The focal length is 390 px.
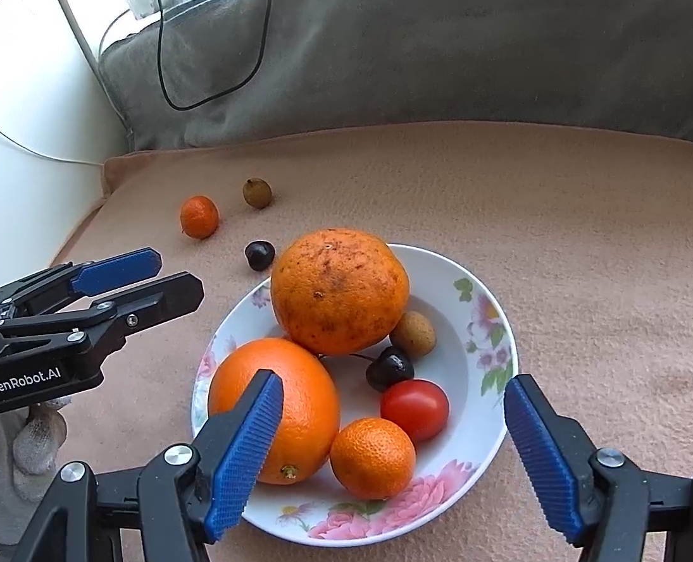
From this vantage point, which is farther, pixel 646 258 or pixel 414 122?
pixel 414 122

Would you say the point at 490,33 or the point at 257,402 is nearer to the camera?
the point at 257,402

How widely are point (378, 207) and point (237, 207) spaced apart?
0.503 ft

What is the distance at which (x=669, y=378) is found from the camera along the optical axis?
15.3 centimetres

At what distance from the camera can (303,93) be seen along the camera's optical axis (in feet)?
1.122

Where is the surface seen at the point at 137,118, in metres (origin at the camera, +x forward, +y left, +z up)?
(0.491, 0.321, 0.240)

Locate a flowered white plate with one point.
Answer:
(476, 346)

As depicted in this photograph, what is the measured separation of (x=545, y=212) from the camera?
0.256 metres

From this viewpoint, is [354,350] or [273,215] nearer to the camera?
[354,350]

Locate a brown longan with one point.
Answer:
(413, 334)

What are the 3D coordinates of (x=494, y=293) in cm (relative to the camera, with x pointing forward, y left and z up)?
(22.8, -9.1, -0.8)

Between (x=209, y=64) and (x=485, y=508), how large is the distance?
17.92 inches

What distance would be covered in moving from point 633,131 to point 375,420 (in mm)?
330

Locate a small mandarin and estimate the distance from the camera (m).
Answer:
(372, 457), 0.143 m

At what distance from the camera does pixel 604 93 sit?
0.249 m

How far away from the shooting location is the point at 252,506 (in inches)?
6.26

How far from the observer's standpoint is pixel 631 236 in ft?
0.719

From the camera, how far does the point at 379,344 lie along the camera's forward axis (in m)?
0.218

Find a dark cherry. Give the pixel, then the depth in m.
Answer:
(389, 368), 0.196 m

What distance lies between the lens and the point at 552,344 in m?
0.194

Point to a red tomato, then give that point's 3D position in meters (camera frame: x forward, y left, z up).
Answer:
(414, 409), at (0.170, -0.030, -0.059)

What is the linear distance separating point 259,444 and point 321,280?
0.099 meters
